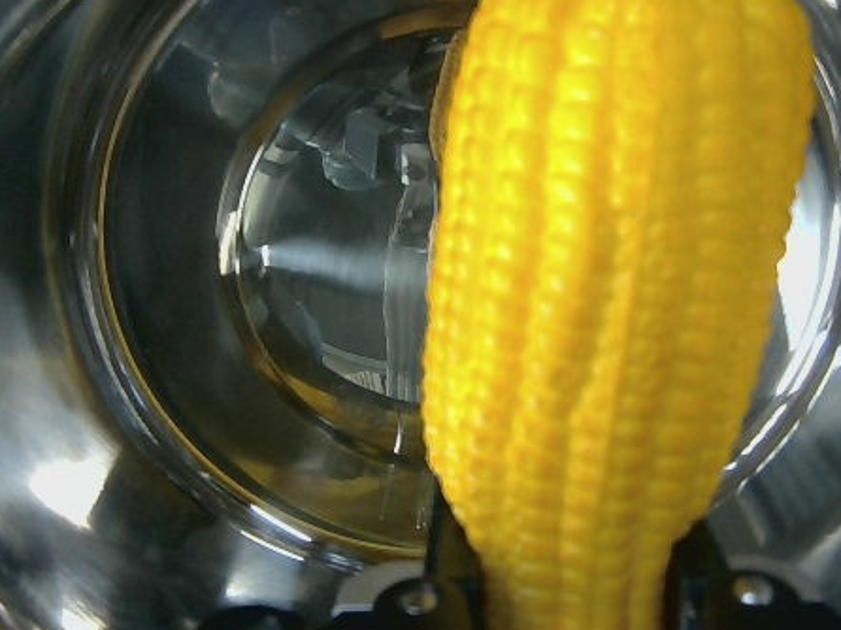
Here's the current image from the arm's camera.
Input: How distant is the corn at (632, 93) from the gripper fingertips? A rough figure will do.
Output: About 9 cm.
